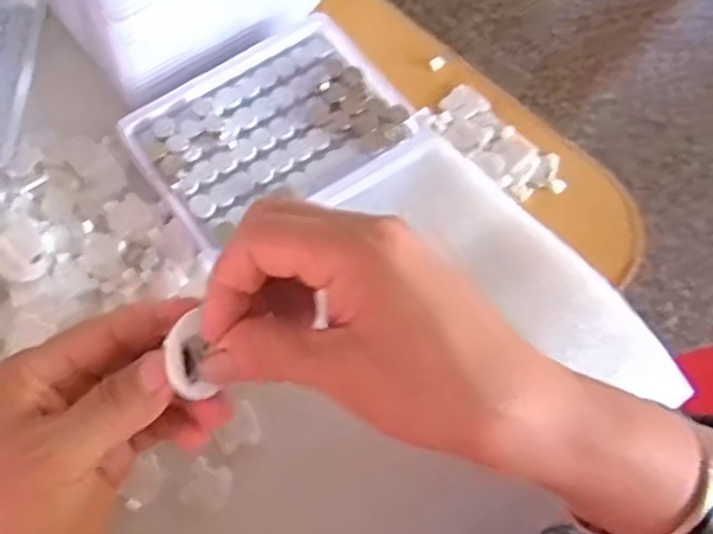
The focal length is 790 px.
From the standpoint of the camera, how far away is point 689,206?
1.322m

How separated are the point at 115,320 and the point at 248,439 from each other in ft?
0.323

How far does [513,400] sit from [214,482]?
0.147 m

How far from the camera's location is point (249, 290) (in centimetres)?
27.6

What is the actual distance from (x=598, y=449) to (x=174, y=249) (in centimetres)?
20.3

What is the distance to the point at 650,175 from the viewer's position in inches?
52.43

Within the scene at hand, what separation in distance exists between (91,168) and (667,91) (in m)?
1.203

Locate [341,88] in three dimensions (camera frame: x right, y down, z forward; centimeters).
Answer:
(-1.1, -9.1, 41.2)

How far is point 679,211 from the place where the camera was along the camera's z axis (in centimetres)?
131.4

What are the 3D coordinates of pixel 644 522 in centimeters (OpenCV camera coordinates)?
(9.1, 8.5, 29.0)

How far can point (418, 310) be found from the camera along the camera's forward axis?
256 mm

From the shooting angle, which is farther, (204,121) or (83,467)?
(204,121)

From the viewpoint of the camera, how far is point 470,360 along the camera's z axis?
0.256 metres

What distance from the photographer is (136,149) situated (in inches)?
15.28

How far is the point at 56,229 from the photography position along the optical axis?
377 mm

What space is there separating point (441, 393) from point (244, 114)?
0.678 ft

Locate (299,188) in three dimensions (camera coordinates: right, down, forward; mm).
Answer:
(-31, -38, 395)

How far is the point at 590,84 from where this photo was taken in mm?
1392

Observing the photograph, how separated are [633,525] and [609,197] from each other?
20.6cm
